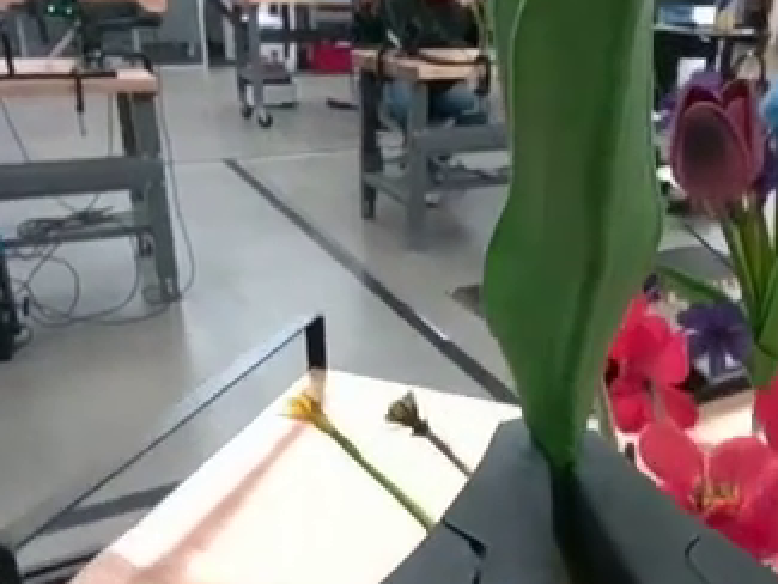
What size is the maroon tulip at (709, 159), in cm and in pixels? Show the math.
Physical size ~ 4.4 cm
Opposite edges: (678, 104), (733, 201)
Size in the image = sqrt((733 - 678)**2 + (201 - 104)**2) = 112 px
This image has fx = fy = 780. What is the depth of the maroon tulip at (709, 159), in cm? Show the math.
Distance = focal length * physical size / size in the image = 780 * 4.4 / 112 = 30.6 cm
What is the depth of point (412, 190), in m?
3.602
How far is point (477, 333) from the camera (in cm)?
284.5
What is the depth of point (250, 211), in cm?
407.6
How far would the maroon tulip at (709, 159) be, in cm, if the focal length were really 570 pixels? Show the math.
Distance = focal length * physical size / size in the image = 570 * 4.4 / 112 = 22.4 cm
